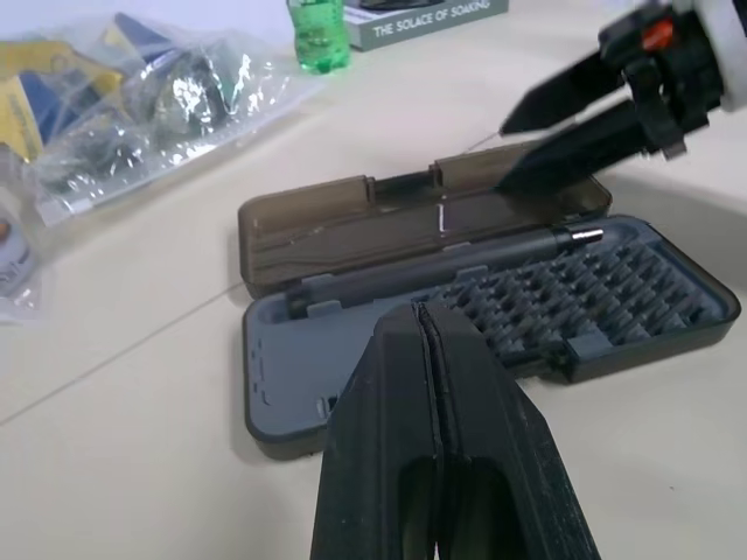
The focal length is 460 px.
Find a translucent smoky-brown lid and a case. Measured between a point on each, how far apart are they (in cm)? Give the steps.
Translucent smoky-brown lid: at (354, 222), depth ≈ 27.8 cm
Case: at (623, 302), depth ≈ 19.5 cm
Offset in the image plane ≈ 12.6 cm
Depth offset = 27.8 − 19.5 = 8.3 cm
Total distance = √(offset in the image plane² + depth offset²) = √(12.6² + 8.3²) = 15.1 cm
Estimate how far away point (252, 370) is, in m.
0.192
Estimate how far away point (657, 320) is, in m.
0.186
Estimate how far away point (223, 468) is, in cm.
17.4
